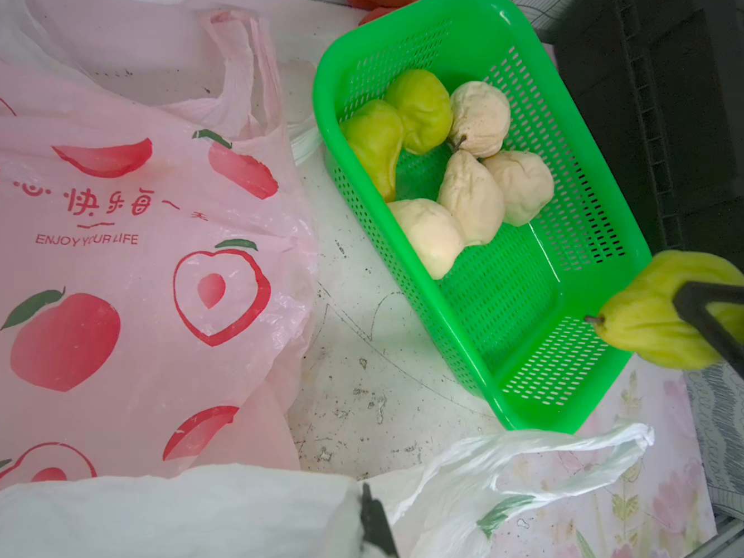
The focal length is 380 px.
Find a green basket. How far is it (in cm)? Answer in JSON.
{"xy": [502, 314], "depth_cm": 44.6}
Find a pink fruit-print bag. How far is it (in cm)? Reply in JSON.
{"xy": [75, 234], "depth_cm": 23.5}
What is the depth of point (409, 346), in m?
0.399
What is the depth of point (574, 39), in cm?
50.2
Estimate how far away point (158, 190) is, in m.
0.245
